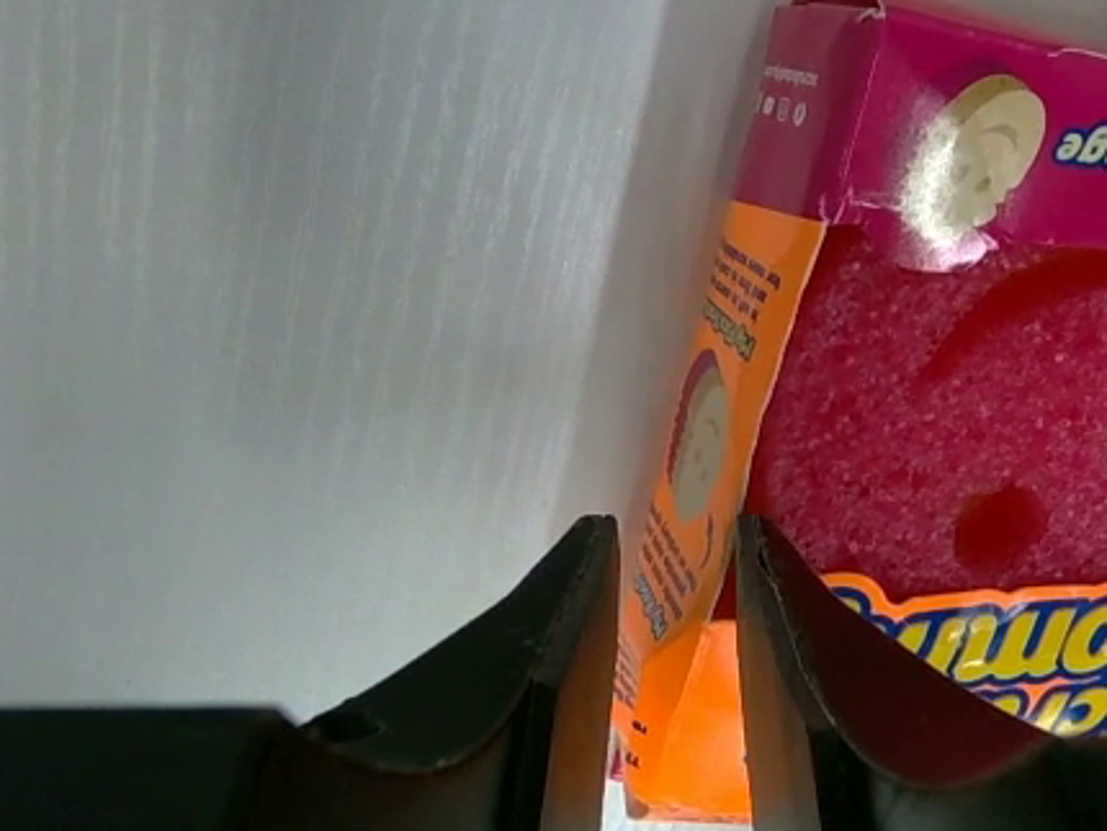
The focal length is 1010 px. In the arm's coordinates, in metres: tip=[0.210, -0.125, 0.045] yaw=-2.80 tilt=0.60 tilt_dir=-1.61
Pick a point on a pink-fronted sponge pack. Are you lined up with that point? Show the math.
Pink-fronted sponge pack: at (1069, 384)
Where the gripper would land if lowered vertically: (669, 534)
Gap right in the image ≈ 0.057 m
Gap up in the image ≈ 0.023 m
Image right, in the arm's axes = (cos(yaw), sin(yaw)) = (cos(-2.80), sin(-2.80)) = (-0.942, -0.335)
Image up, in the arm's axes = (-sin(yaw), cos(yaw)) = (0.335, -0.942)
Move = gap right × image right + gap up × image up = 0.057 × (-0.942, -0.335) + 0.023 × (0.335, -0.942) = (-0.046, -0.041) m
Target = tip + move = (0.210, -0.125) + (-0.046, -0.041) = (0.164, -0.166) m
Length of the move = √((-0.046)² + (-0.041)²) = 0.062 m
Lined up (within 0.02 m)? 0.062 ≥ 0.02, so no
